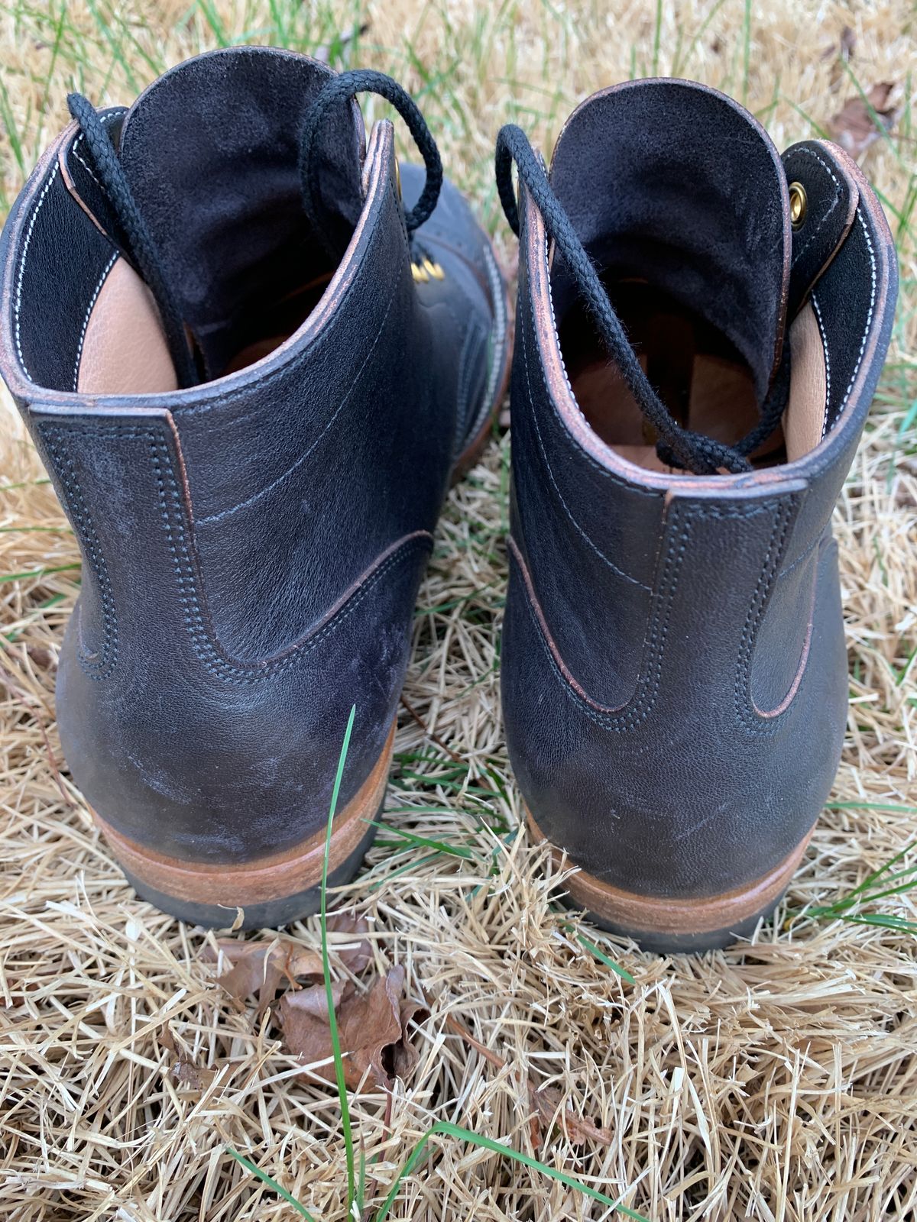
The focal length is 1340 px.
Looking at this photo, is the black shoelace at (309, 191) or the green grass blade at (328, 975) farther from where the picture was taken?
the black shoelace
